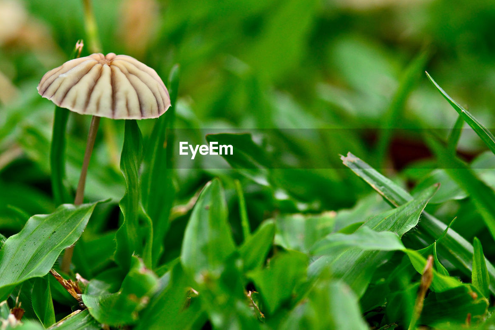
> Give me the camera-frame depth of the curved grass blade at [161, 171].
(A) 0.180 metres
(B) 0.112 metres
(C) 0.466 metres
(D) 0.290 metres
B
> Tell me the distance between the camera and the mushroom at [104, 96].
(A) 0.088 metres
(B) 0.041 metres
A
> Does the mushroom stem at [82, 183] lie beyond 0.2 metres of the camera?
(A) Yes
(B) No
B
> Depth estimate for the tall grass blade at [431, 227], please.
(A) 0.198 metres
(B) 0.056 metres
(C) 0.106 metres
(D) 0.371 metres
C
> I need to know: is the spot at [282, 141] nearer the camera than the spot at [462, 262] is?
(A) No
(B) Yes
A
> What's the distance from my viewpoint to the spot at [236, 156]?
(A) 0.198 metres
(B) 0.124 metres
B
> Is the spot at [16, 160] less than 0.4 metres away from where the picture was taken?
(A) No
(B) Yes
B
